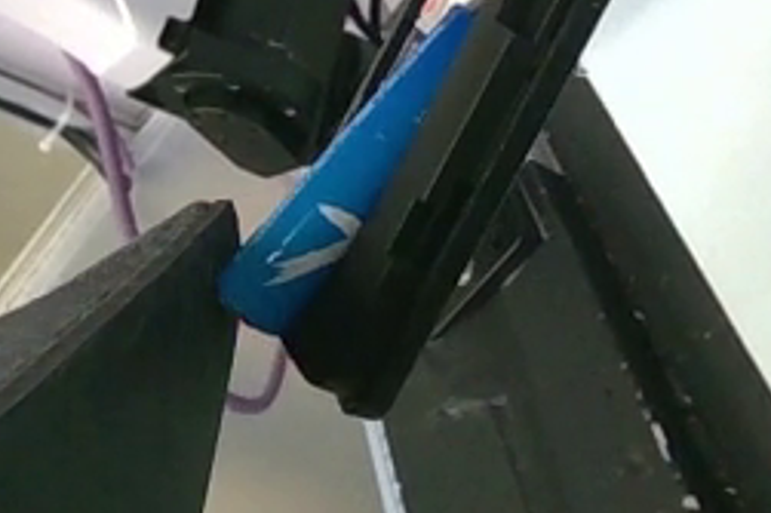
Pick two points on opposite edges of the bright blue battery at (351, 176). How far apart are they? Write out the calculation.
Real size ≈ 4.2 cm
Edge pixels: (243, 317), (469, 26)
Size in pixels = √((469 − 243)² + (317 − 26)²) = 368 px
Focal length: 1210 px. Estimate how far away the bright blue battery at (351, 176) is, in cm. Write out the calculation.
Distance = focal length × real size / size in pixels = 1210 × 4.2 / 368 = 13.8 cm
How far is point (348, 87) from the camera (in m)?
0.514
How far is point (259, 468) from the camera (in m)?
0.575
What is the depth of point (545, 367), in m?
0.450
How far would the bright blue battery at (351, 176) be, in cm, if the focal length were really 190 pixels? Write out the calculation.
Distance = focal length × real size / size in pixels = 190 × 4.2 / 368 = 2.2 cm
